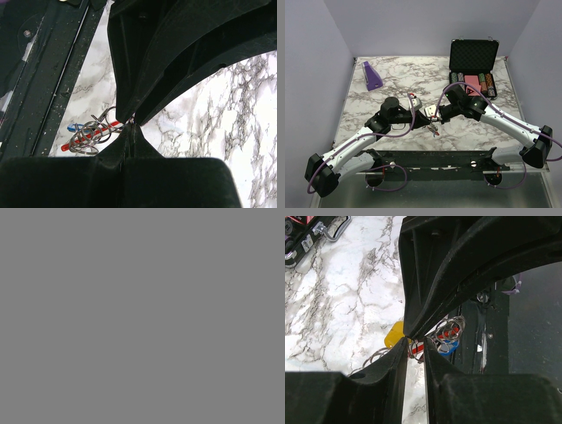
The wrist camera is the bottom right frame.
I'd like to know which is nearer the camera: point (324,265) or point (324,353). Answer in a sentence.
Comparing point (324,265) and point (324,353), the smaller distance from the camera belongs to point (324,353).

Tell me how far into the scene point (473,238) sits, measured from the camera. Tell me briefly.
In camera coordinates, point (473,238) has a depth of 70mm.

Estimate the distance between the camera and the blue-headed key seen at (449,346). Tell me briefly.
The depth of the blue-headed key seen at (449,346) is 200mm.

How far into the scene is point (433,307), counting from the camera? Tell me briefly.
In camera coordinates, point (433,307) has a depth of 118mm.

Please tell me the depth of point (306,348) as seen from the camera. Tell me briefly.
The depth of point (306,348) is 309mm.

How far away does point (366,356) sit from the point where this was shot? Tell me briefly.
From the viewpoint of this photo, point (366,356) is 329mm away.

